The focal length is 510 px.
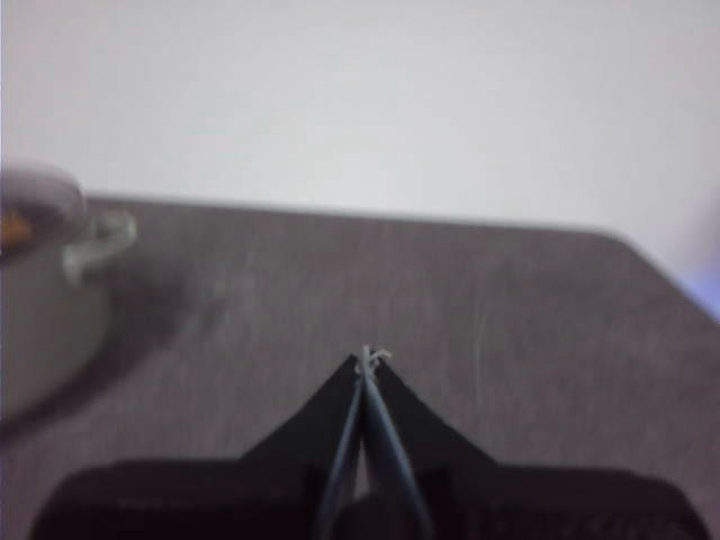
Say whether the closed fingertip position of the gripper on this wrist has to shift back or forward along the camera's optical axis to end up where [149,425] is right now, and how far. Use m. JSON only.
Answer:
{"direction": "forward", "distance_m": 0.236}

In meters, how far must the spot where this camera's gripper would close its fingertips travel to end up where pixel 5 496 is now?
0.303

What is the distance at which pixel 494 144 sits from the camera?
0.743m

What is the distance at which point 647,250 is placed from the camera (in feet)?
2.672

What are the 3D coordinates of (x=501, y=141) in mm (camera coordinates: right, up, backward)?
(193, 186, -741)

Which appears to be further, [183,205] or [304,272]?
[183,205]

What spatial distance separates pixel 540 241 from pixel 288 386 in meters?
0.488

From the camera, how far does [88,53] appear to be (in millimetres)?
700

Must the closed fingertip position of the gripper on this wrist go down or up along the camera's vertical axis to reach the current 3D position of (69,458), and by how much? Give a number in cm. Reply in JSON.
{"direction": "down", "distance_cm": 10.0}

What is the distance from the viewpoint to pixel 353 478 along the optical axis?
11.4 cm

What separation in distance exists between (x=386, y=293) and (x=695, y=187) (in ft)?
1.739

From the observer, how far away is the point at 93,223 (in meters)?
0.387

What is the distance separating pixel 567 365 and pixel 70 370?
0.418 meters

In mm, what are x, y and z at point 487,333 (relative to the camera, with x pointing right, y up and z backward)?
(121, -67, -518)

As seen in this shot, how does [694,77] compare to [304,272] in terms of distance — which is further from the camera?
[694,77]

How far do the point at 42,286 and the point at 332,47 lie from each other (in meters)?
0.502

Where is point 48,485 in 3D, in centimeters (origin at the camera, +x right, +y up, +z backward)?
(-20.0, -13.6, -31.7)

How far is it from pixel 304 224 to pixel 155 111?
10.52 inches

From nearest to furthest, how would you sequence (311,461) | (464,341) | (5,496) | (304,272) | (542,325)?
(311,461) < (5,496) < (464,341) < (542,325) < (304,272)

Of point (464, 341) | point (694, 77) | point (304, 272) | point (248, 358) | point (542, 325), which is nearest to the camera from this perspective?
point (248, 358)

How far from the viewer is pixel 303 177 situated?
0.773 metres

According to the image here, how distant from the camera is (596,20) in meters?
0.665

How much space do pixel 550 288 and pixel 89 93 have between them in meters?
0.684

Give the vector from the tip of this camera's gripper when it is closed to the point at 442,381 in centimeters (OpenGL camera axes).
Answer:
(6.4, -7.3, -30.9)

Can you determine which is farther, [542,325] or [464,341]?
[542,325]

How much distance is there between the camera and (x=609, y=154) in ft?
2.445

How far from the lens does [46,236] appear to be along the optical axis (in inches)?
12.98
